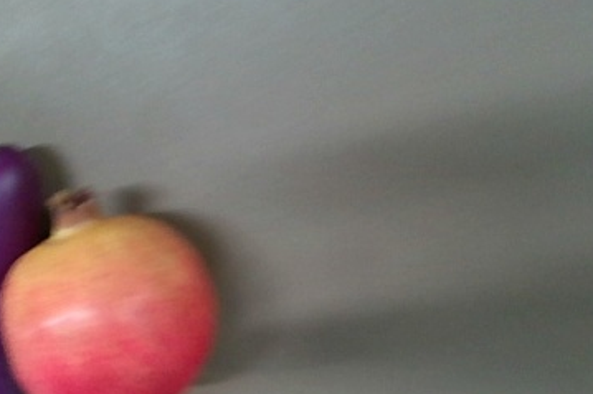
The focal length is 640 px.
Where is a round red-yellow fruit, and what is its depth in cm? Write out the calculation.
Pixel: (109, 305)
Edges: (10, 271), (202, 367)
Apparent span = sqrt((202 - 10)^2 + (367 - 271)^2) = 215 px
Real span ≈ 7.3 cm
Distance from the camera = focal length * real span / apparent span = 640 * 7.3 / 215 = 21.7 cm
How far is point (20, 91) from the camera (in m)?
0.26
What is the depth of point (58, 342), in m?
0.20
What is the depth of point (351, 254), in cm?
25.0
